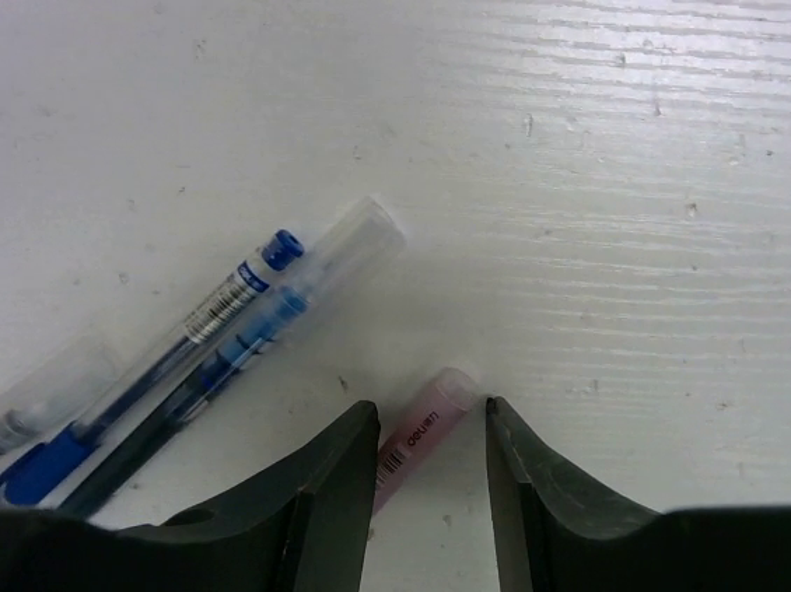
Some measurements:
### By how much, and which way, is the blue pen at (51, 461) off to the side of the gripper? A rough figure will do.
11 cm to the left.

